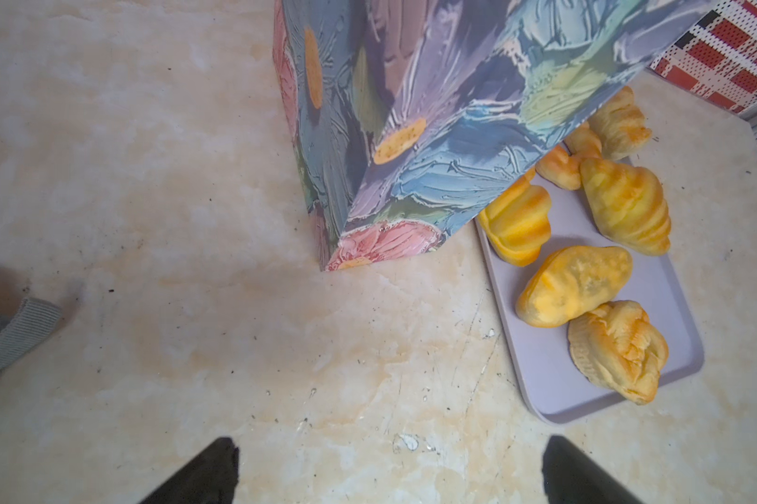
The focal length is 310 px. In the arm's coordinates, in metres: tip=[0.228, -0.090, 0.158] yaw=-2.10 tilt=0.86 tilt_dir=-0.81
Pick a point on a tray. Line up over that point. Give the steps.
Tray: at (562, 397)
Spot straight below the gripper: (322, 423)
Offset right in the image ≈ 0.223 m
Offset up in the image ≈ 0.016 m
Image right, in the arm's axes = (cos(yaw), sin(yaw)) = (cos(-2.10), sin(-2.10)) = (-0.505, -0.863)
Image up, in the arm's axes = (-sin(yaw), cos(yaw)) = (0.863, -0.505)
Move = offset right · image right + offset up · image up = 0.223 · (-0.505, -0.863) + 0.016 · (0.863, -0.505) = (-0.099, -0.201) m
Goal = tip + move = (0.228, -0.090) + (-0.099, -0.201) = (0.129, -0.291) m
Distance to move = √((-0.099)² + (-0.201)²) = 0.224 m
Lined up to begin with (within 0.02 m)? 0.224 ≥ 0.02, so no
